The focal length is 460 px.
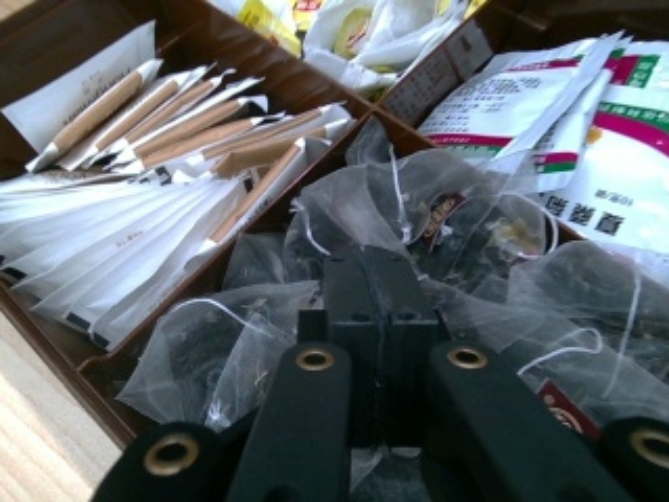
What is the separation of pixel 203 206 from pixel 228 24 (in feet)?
0.286

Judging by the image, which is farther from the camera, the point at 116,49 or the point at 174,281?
the point at 116,49

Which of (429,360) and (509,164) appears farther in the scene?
(509,164)

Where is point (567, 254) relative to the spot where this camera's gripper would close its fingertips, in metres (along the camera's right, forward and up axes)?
(0.060, 0.018, 0.006)

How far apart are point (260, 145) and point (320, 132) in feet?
0.069

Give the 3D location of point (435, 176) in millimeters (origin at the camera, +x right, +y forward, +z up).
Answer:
(33, 148, 24)

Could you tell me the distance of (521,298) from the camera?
0.130 meters

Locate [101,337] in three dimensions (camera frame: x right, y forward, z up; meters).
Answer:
(-0.070, 0.134, -0.026)

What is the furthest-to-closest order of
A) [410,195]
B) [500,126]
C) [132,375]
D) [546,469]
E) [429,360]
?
[500,126], [410,195], [132,375], [429,360], [546,469]

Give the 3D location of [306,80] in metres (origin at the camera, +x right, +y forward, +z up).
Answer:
(-0.011, 0.173, 0.065)

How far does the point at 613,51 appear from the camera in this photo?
18.1cm

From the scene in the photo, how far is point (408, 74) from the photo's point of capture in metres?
0.170

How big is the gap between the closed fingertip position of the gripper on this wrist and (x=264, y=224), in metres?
0.046

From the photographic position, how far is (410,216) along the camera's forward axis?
14.5 cm

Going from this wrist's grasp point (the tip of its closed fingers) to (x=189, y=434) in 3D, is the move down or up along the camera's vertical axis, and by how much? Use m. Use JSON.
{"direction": "down", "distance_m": 0.017}

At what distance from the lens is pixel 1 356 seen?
0.573 feet

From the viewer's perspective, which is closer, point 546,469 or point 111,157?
point 546,469

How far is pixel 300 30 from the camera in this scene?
193mm

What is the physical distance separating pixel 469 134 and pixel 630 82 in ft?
0.214

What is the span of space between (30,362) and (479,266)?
0.562ft

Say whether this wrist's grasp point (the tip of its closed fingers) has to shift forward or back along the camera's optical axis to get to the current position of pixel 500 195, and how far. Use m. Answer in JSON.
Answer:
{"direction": "forward", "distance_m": 0.030}

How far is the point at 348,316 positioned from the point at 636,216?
0.393ft

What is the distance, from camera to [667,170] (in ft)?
0.506

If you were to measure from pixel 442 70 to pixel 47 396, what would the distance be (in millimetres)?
203

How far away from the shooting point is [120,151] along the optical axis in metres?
0.174

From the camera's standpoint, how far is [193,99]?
0.612ft

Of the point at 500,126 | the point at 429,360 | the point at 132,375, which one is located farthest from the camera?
the point at 500,126
